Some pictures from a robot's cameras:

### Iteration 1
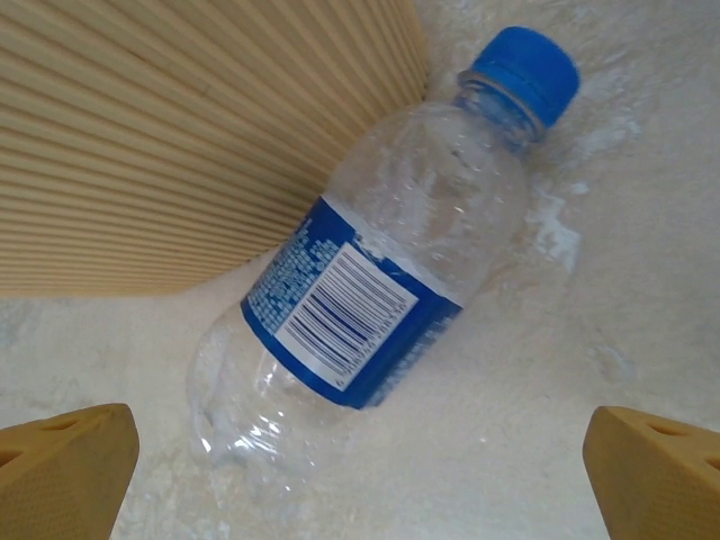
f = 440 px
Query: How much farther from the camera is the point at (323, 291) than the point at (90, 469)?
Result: Estimated 38 mm.

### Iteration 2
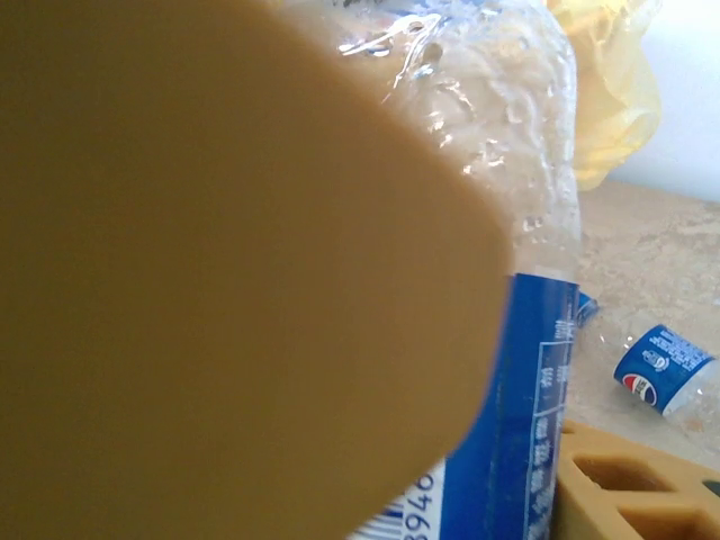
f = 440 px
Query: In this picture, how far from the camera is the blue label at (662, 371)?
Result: 323 mm or so.
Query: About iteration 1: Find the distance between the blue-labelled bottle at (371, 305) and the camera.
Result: It's 117 mm away.
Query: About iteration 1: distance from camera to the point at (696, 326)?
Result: I'd say 129 mm.
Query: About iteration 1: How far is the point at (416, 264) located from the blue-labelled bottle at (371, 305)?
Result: Roughly 16 mm in a straight line.
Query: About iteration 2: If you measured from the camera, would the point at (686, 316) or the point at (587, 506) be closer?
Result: That's the point at (587, 506).
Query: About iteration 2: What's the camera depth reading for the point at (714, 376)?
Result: It's 309 mm away.
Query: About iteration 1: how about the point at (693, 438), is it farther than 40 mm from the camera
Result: yes
